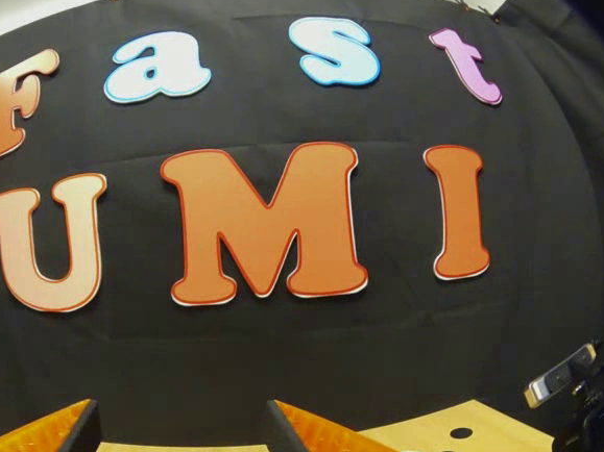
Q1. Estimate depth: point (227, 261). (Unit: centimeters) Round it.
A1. 56 cm

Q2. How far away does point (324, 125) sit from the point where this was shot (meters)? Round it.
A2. 0.63 m

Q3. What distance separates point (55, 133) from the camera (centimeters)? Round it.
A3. 52 cm

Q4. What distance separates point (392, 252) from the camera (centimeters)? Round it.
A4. 63 cm

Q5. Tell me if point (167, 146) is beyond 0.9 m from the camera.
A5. nope

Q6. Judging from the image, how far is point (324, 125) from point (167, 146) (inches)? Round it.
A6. 12 in

